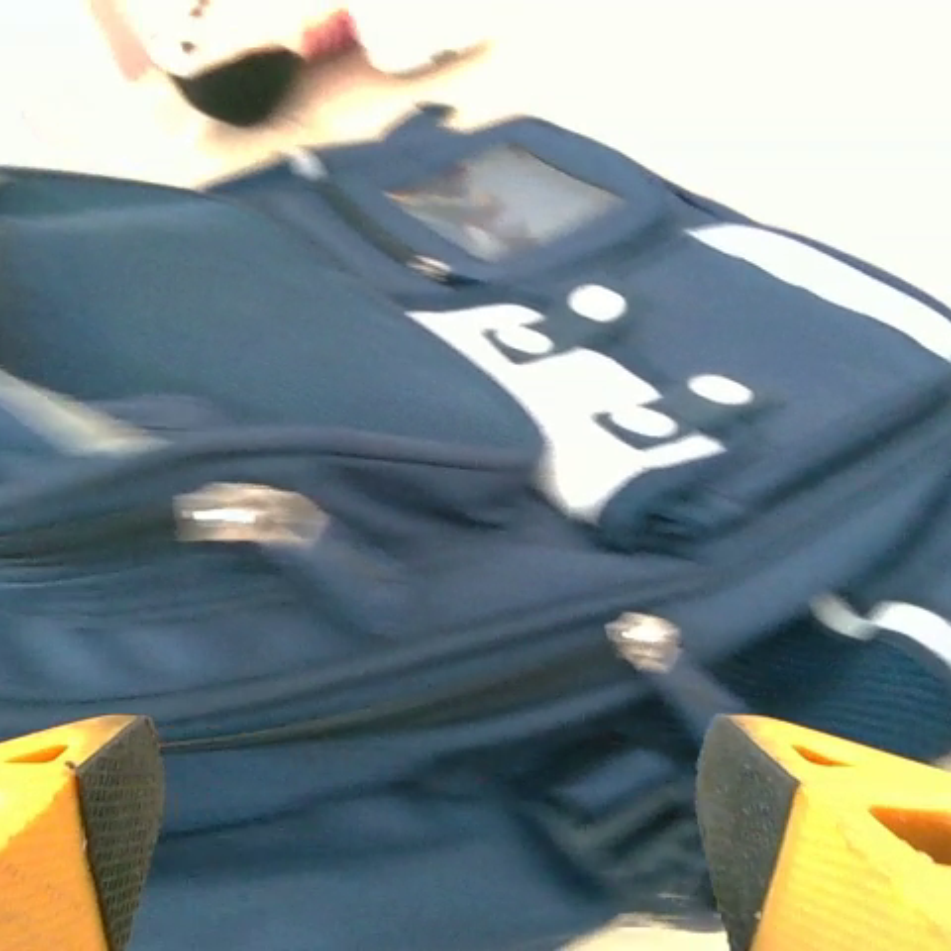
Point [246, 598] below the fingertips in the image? no
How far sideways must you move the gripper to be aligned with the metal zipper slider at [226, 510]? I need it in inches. left 1.4 in
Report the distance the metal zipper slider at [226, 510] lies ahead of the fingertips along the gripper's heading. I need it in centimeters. 4.9 cm
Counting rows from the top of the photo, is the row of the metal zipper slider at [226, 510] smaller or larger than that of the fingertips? smaller
